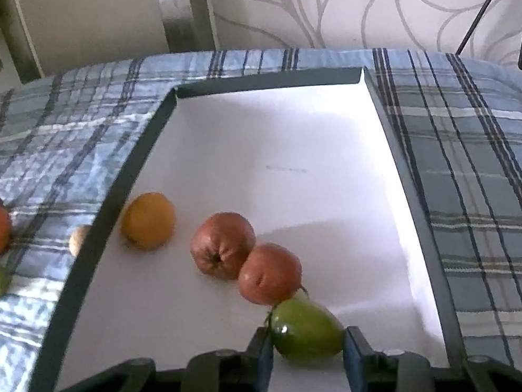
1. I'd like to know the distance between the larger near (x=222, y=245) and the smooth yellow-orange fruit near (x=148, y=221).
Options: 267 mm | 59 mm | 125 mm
59 mm
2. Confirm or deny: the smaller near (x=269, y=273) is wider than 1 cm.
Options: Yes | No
Yes
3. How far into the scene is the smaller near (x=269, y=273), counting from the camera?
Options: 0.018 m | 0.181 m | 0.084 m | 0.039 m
0.181 m
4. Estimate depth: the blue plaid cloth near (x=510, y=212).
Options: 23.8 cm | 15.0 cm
23.8 cm
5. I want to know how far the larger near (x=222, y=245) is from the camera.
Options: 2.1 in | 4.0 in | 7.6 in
7.6 in
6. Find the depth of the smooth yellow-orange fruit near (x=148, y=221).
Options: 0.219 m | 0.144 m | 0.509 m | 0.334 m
0.219 m
